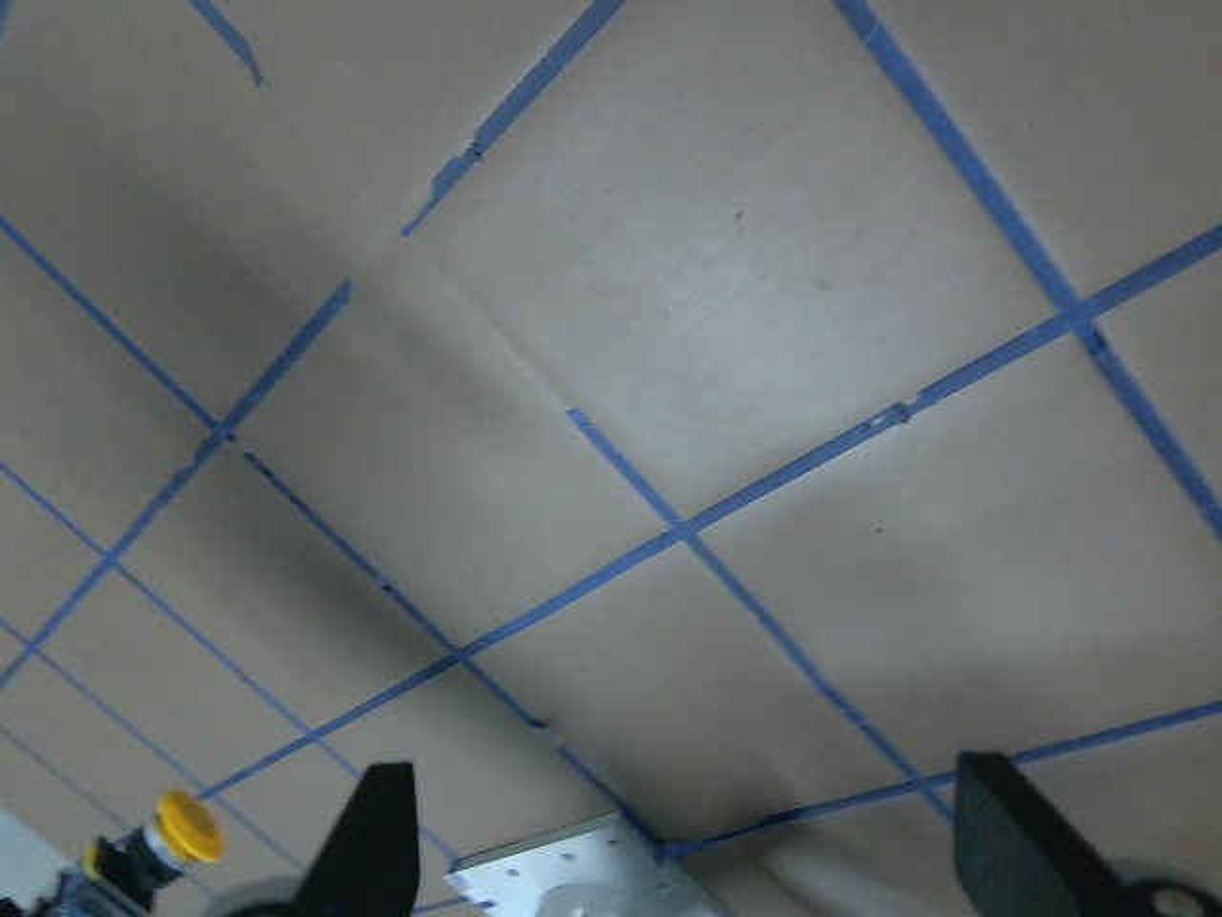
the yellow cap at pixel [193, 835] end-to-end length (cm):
4.6
